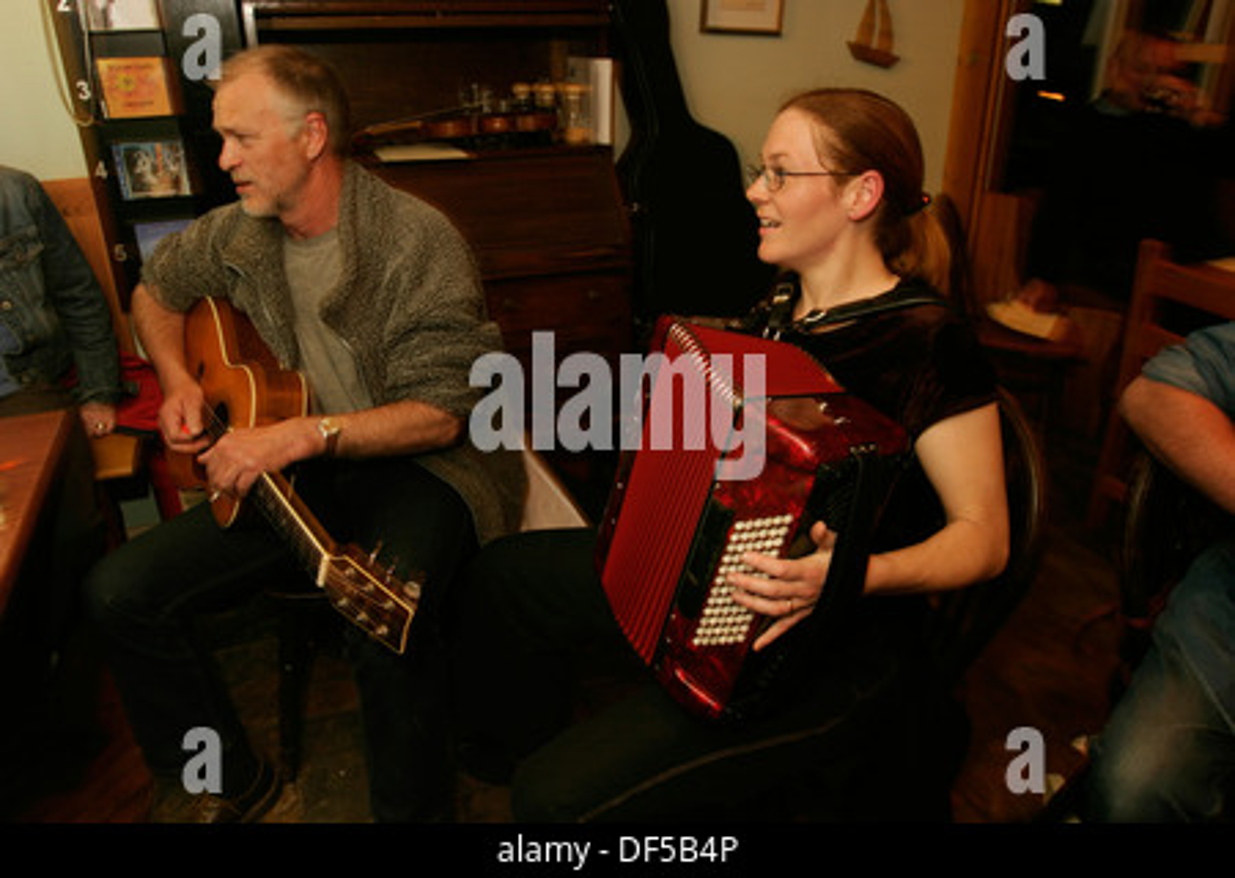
In this image, the depth of the accordion keyboard is roughly 1.6 m.
The shoe located at (218, 805) lies at roughly 2.1 m from the camera.
The additional distance from the camera to the point at (86, 97), beyond the point at (761, 591), is 1.2 m.
Straight-line distance, the man playing guitar located at (341, 443) to the accordion keyboard located at (720, 591): 0.8 m.
The camera is separated from the man playing guitar located at (341, 443) by 2.0 m.
